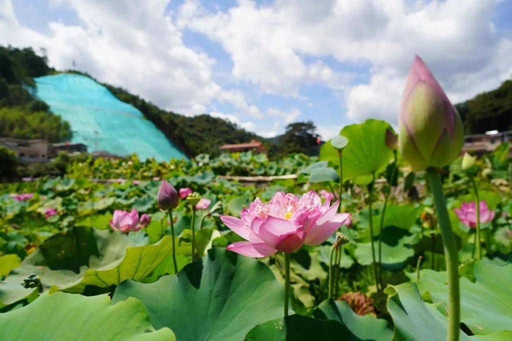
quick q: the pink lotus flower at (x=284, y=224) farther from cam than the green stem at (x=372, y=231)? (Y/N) N
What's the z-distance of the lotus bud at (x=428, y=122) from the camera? 387 mm
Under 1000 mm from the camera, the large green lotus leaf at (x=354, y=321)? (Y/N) Y
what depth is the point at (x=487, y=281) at 803 mm
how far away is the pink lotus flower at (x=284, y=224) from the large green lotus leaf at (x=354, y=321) 307 mm
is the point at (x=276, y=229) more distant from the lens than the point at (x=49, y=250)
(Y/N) N
